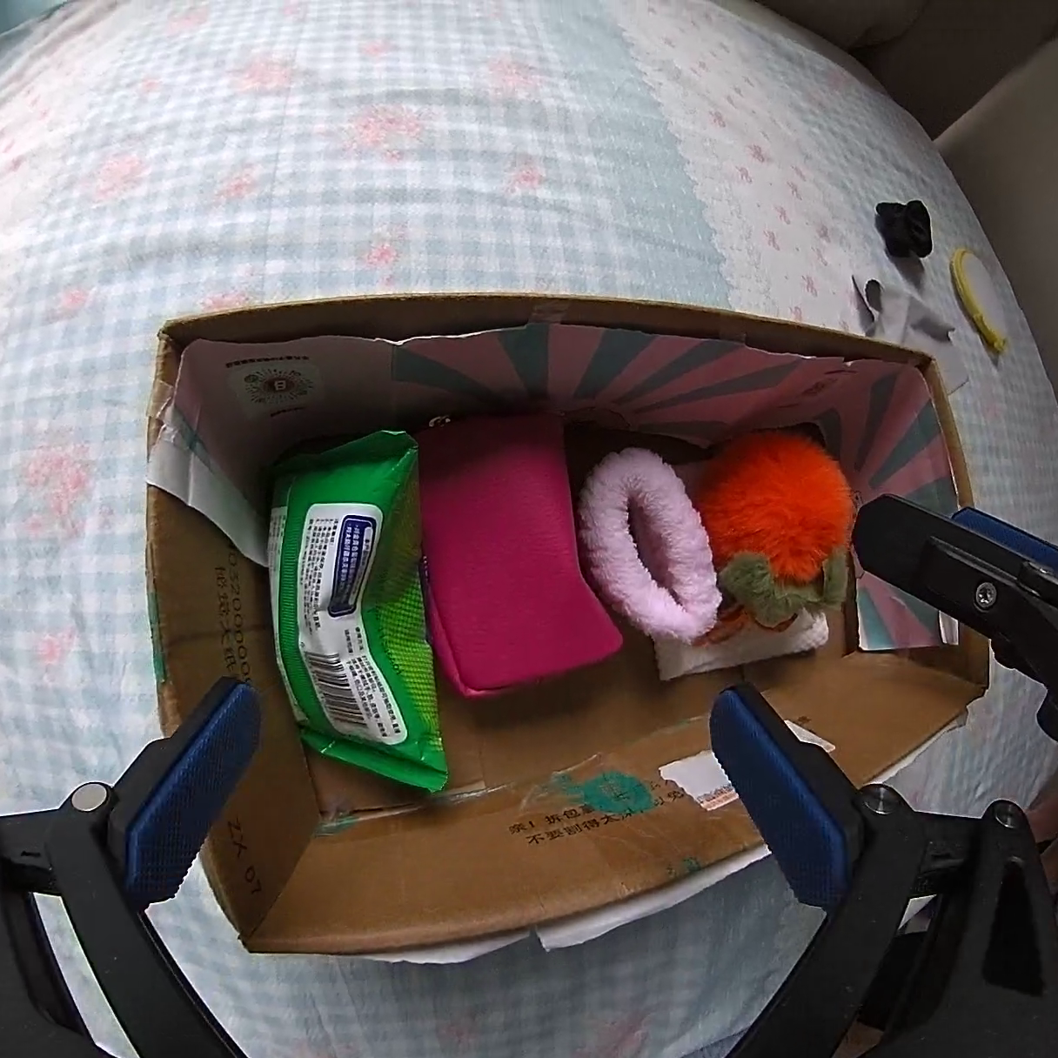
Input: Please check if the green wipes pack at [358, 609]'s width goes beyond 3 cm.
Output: Yes.
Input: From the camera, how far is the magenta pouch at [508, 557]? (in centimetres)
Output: 19.2 cm.
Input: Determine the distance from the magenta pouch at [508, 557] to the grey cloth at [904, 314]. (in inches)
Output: 16.3 in.
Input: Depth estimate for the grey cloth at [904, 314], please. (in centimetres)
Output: 32.1 cm.
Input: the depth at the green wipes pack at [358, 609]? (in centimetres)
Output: 17.4 cm.
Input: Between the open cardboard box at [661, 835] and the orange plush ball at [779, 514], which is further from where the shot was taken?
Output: The orange plush ball.
